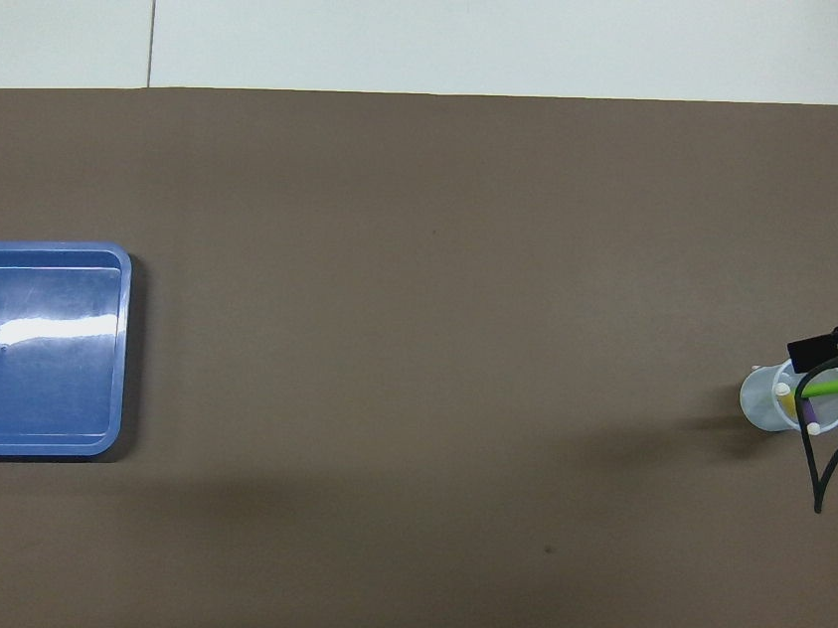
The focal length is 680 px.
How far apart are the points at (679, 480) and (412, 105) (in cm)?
60.8
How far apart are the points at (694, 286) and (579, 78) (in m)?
0.329
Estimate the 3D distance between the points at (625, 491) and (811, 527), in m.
0.238
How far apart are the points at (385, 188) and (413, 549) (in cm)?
47.6
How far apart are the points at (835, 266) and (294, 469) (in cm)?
75.6
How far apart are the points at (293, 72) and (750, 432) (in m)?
0.774
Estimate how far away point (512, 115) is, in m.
0.931
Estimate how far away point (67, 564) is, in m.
0.831
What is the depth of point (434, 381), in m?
0.883
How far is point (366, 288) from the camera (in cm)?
89.7
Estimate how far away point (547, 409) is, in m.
0.878
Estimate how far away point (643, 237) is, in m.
0.912
